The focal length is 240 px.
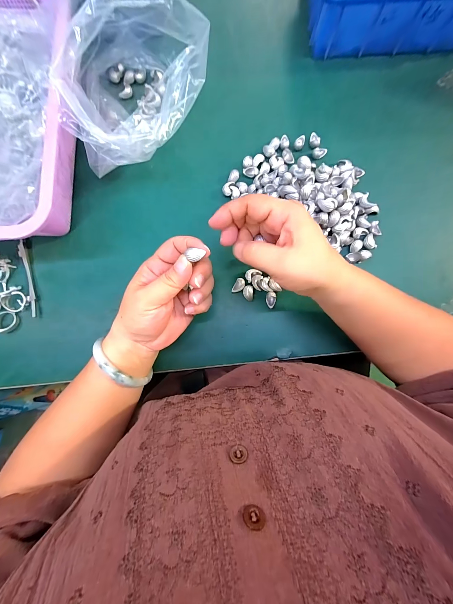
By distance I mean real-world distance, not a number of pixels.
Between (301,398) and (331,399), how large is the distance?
0.073ft

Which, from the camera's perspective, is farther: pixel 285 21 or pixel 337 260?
pixel 285 21

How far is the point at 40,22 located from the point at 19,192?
0.633 feet

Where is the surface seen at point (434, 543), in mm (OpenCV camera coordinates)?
(103, 119, 120)

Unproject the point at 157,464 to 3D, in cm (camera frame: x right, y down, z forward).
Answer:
(-4.7, 11.1, 16.5)

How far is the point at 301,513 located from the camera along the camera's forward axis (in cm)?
14.1

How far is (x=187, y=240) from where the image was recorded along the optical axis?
21.8 cm

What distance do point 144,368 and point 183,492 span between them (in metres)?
0.128

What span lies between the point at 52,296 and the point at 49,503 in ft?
0.732

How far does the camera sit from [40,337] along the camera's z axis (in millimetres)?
309

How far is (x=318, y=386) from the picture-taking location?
0.659 ft

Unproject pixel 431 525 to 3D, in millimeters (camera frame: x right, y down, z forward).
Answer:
(107, 116, 126)

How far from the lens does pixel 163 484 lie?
6.05 inches

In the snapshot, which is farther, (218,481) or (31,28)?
(31,28)

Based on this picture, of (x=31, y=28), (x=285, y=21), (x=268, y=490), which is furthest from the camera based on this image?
(x=285, y=21)

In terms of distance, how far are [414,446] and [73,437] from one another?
0.269 m

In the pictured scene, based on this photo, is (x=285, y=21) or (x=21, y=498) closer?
(x=21, y=498)

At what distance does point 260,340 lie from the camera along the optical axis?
30.2cm

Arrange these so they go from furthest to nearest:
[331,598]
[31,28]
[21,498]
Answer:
[31,28] → [21,498] → [331,598]

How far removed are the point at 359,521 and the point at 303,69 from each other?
0.494m

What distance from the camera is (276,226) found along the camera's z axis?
0.202 metres

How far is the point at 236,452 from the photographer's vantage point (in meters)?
0.172

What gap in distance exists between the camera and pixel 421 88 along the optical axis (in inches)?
12.98
